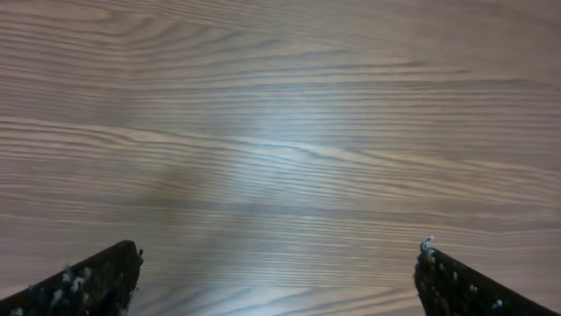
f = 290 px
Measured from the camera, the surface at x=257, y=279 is 12.4 inches away.
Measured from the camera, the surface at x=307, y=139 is 13.1 inches away.
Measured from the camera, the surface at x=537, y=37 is 15.6 inches away.
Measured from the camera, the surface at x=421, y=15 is 14.4 inches away.
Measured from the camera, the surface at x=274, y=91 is 12.9 inches away.
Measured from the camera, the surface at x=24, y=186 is 11.0 inches away.
